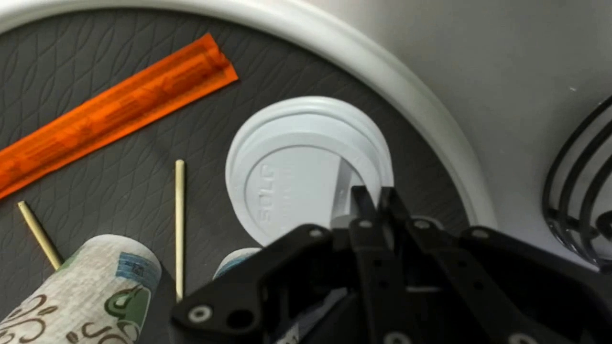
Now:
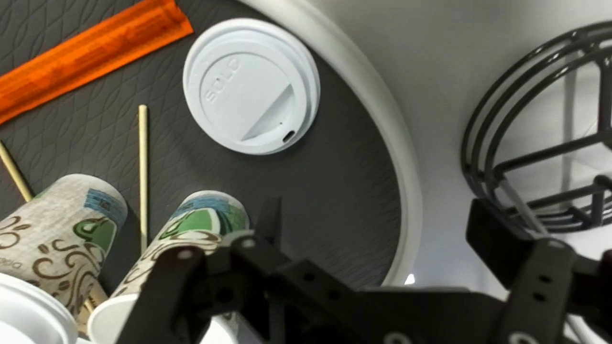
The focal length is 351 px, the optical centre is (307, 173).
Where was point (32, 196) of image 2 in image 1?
[60, 262]
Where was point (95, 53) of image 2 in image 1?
[128, 107]
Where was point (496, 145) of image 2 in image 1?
[594, 195]
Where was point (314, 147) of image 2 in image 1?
hidden
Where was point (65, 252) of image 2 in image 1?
[96, 337]
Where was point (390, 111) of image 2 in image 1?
[467, 157]
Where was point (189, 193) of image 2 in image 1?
[230, 251]
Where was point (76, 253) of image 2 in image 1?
[109, 337]
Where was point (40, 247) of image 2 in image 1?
[68, 336]
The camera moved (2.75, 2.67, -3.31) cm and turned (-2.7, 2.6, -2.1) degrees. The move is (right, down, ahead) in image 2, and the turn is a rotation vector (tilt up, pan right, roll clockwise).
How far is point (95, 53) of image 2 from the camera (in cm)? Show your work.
Same point in image 1: (128, 107)
Lens distortion: small
Corrected for the turn = (128, 107) rotated by (2.7, -2.6, 2.1) degrees = (108, 81)
Disparity in y = 81 - 53 = 28 px
Pixels from centre = 81 - 173 = -92 px
Depth = (focal length × move down - pixels from centre × move ahead) / disparity = (351 × 2.67 - (-92) × (-3.31)) / 28 = (937.17 - 304.52) / 28 = 632.65 / 28 = 22.6 cm
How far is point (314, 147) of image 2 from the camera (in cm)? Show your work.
Same point in image 1: hidden, so can't triangulate
Estimated depth ≈ 26.7 cm
